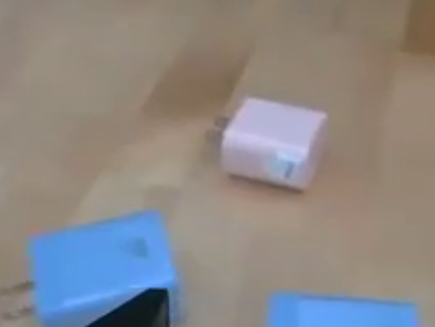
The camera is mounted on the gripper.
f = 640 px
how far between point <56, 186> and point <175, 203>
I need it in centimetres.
6.5 centimetres.
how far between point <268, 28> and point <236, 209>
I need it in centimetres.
17.8 centimetres.
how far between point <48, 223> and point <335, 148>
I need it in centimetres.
15.3 centimetres.
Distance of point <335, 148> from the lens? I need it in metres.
0.342 metres.
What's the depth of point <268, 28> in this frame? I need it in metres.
0.445 metres.
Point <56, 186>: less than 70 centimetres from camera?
Yes.
